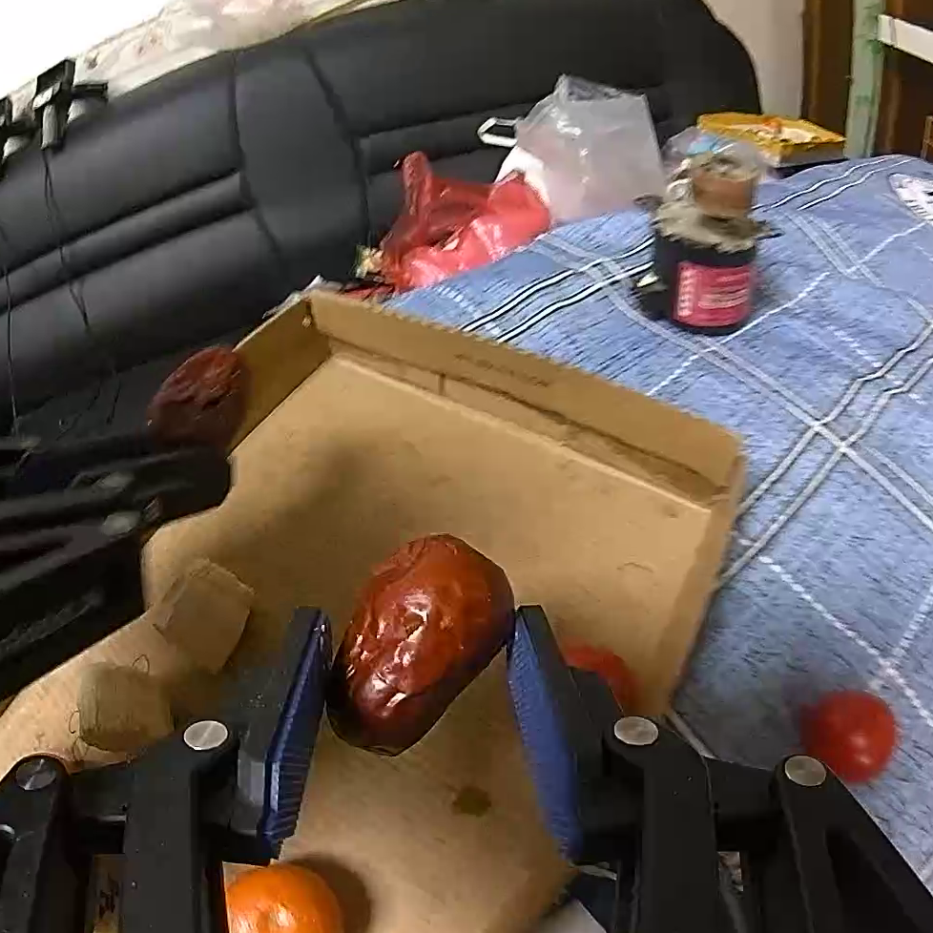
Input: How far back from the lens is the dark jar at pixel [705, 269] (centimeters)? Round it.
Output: 24 centimeters from the camera.
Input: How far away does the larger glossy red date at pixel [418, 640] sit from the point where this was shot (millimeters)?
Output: Close to 106 millimeters.
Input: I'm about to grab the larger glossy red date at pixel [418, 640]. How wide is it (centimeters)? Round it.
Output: Around 3 centimeters across.
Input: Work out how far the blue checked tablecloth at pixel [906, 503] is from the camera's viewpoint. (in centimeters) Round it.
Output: I'd estimate 18 centimeters.
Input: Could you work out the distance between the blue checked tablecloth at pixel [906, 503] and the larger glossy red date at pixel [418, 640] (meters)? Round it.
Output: Just about 0.22 meters.
